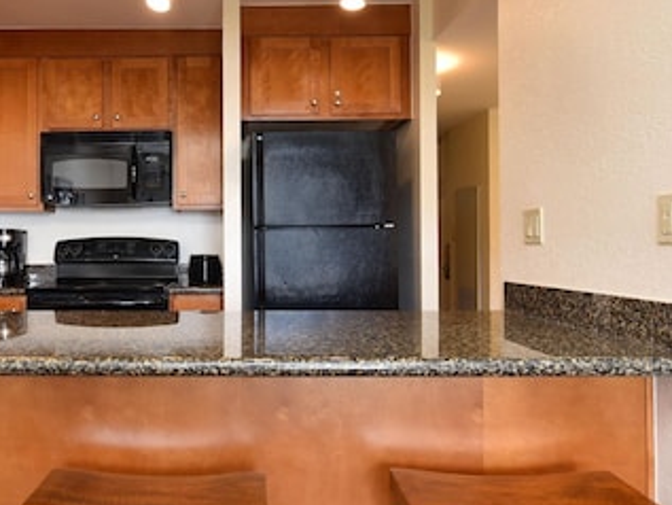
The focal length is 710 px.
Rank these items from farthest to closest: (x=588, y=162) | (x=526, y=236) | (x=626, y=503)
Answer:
(x=526, y=236)
(x=588, y=162)
(x=626, y=503)

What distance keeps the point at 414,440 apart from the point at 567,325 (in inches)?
21.3

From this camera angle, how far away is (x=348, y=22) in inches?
139

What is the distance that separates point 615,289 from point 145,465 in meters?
1.07

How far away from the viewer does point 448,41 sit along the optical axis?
3713 mm

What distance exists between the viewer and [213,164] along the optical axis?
3.74 metres

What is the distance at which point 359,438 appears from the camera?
1.45m

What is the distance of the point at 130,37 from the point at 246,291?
151 centimetres

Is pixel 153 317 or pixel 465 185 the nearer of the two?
pixel 153 317

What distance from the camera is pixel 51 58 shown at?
3643 mm

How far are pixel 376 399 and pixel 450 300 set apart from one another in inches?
241

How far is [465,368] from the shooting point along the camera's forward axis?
1.23 meters

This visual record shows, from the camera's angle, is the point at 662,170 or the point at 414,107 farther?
the point at 414,107

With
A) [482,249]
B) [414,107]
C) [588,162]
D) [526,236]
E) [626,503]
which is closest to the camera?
[626,503]

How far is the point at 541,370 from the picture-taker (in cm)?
125

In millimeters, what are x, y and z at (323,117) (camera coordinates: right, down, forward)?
(-77, -666, 3561)

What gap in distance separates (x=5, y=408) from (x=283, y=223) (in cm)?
201

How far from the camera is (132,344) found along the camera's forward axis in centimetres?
128

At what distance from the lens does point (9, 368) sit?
3.66 feet

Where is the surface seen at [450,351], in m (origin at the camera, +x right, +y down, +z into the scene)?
(0.20, 0.18, 1.31)

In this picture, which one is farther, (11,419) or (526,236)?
(526,236)

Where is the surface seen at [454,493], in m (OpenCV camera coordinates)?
(0.19, 0.41, 1.25)

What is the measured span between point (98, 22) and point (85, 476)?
2925 mm
